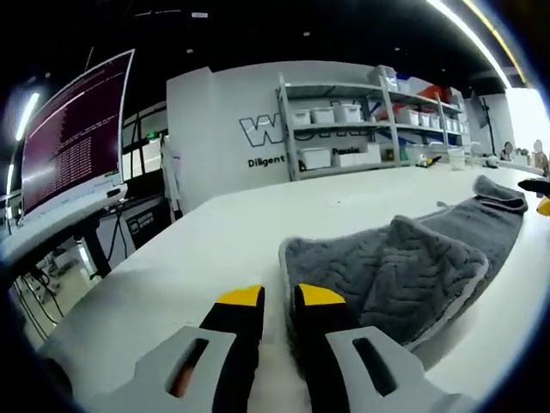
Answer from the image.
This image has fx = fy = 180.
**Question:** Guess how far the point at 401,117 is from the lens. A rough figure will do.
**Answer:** about 228 cm

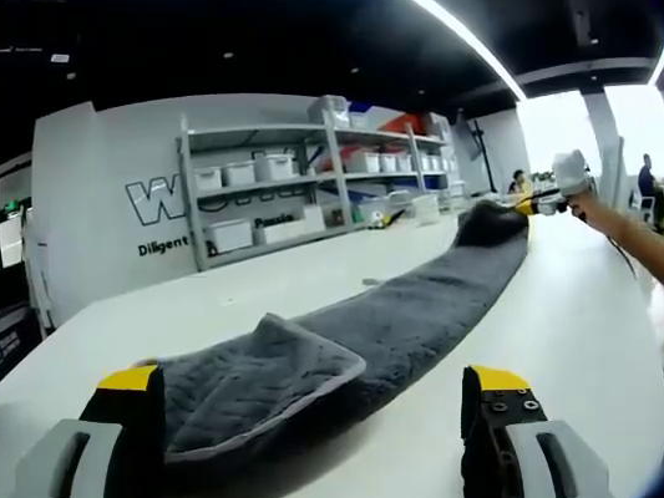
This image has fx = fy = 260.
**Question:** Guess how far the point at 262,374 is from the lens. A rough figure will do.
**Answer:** about 17 cm

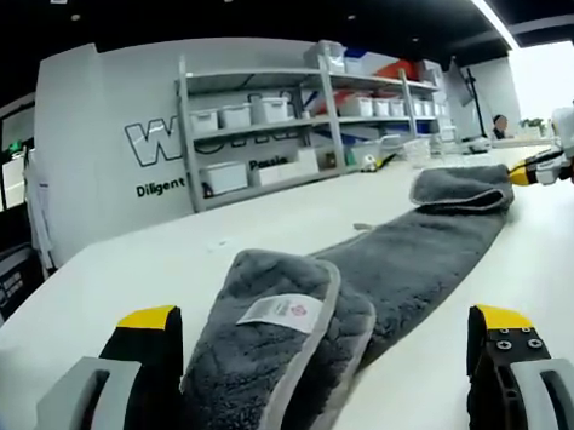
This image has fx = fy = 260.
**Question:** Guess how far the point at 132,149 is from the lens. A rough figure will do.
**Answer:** about 223 cm

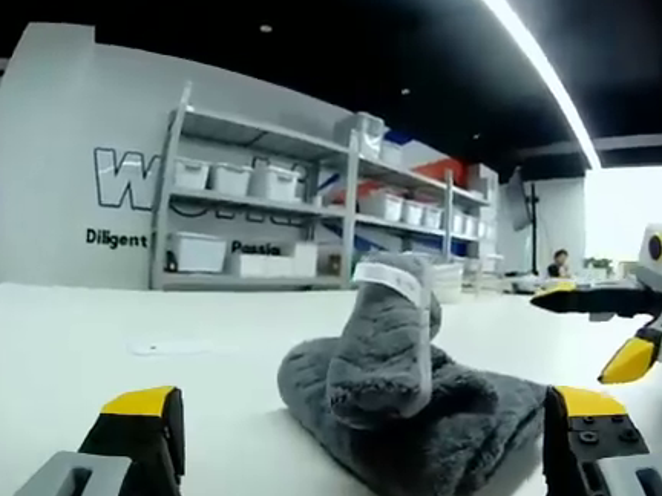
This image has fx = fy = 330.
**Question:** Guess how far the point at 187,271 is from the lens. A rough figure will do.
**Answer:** about 217 cm

